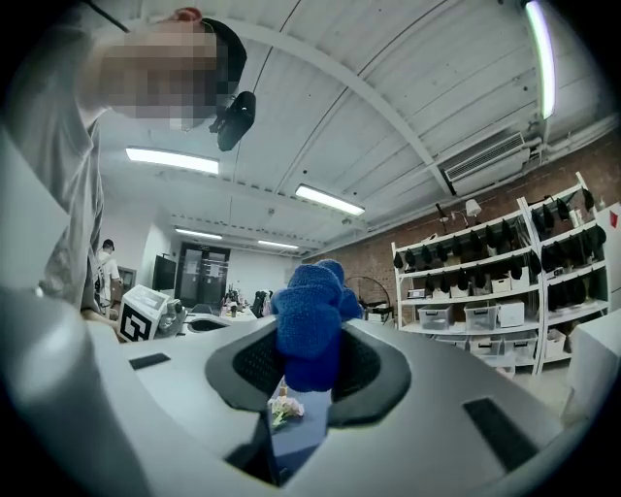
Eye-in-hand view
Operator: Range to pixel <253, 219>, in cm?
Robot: 364.4 centimeters
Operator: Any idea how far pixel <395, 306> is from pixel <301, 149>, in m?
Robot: 3.318 meters
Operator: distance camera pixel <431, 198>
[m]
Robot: 2.384 meters
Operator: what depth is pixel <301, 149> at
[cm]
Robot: 167.4 centimeters
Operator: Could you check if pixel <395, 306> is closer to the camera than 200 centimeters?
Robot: nope
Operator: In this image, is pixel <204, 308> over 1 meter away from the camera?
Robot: yep
